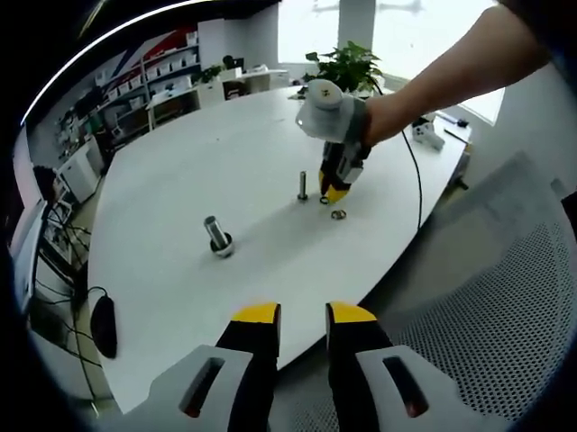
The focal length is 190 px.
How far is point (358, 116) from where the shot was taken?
0.659 ft

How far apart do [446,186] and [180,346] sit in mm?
664

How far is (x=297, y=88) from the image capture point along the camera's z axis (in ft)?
3.76

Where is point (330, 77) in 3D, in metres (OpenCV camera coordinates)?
(0.141, -0.681, 0.725)

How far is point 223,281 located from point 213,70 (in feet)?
11.32

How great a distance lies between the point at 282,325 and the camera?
0.21 meters

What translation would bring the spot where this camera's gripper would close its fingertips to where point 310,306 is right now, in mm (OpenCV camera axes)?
(15, 59, 99)

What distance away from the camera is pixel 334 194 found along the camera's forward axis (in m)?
0.31

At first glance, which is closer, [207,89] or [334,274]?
[334,274]

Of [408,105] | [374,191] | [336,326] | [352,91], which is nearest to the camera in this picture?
[336,326]

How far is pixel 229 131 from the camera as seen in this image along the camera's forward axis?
1.910ft

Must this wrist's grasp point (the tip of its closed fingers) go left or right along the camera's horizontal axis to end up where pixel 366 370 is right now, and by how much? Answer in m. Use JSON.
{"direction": "right", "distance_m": 0.025}

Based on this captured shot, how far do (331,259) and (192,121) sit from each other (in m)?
0.90

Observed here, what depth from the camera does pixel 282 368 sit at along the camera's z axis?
0.566ft

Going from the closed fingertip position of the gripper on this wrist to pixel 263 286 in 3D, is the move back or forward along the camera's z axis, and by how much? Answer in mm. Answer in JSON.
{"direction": "forward", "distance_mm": 116}

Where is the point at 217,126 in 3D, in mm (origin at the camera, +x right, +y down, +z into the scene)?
(-326, -365, 634)

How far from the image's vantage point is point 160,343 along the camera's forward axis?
0.17 metres

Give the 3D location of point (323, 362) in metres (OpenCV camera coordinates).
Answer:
(0.026, 0.167, 0.177)

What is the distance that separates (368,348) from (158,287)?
0.997 feet

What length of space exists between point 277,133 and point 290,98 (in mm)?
528

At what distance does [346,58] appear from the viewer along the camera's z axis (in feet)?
2.26

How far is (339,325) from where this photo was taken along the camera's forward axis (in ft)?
0.27

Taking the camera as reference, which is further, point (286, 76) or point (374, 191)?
point (286, 76)

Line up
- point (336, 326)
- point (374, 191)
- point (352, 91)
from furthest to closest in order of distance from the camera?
1. point (352, 91)
2. point (374, 191)
3. point (336, 326)

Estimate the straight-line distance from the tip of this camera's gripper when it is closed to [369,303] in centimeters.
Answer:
15.2

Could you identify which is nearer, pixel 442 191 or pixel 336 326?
pixel 336 326

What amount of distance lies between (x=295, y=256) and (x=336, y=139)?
0.17 m
